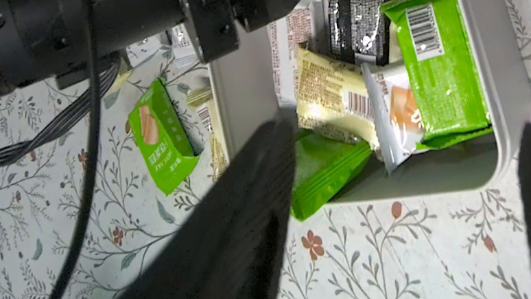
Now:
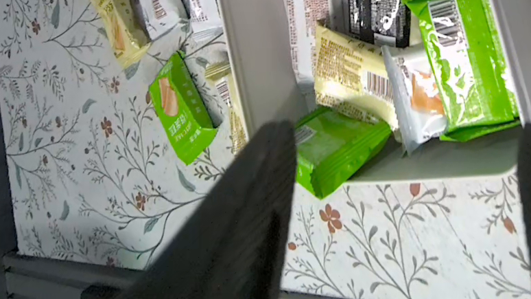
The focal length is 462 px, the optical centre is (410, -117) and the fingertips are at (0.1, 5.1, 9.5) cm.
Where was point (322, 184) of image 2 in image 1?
[303, 206]
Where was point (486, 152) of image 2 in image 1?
[466, 165]
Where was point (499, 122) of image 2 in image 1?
[474, 129]
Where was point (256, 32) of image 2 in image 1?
[238, 55]
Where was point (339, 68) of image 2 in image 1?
[320, 89]
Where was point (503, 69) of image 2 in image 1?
[477, 79]
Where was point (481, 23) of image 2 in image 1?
[456, 29]
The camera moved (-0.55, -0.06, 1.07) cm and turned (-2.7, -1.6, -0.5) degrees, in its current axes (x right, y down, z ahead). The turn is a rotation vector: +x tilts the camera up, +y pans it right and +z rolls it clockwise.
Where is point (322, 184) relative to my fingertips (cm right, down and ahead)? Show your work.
Same point in image 1: (303, 206)
Lens distortion: small, but non-square pixels can throw off triangulation
Depth ≈ 24.5 cm
Right of the camera ≈ -4.6 cm
Down from the camera ≈ 14.9 cm
Offset = (right, down, depth) - fingertips = (-4.6, 14.9, 24.5) - (0.1, 5.1, 9.5) = (-4.7, 9.8, 15.0) cm
Between the fingers? no
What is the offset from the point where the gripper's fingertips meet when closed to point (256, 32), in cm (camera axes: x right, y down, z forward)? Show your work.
Same point in image 1: (238, 55)
Lens distortion: small
Without the rotation = (238, 55) rotated by (2.7, 1.6, 0.5) degrees = (254, 28)
Parallax in y = 28 - 32 = -4 px, too small to triangulate
Depth ≈ 32.2 cm
Right of the camera ≈ -10.7 cm
Down from the camera ≈ 9.7 cm
Offset = (right, down, depth) - fingertips = (-10.7, 9.7, 32.2) - (0.1, 5.1, 9.5) = (-10.8, 4.6, 22.7) cm
Between the fingers? no
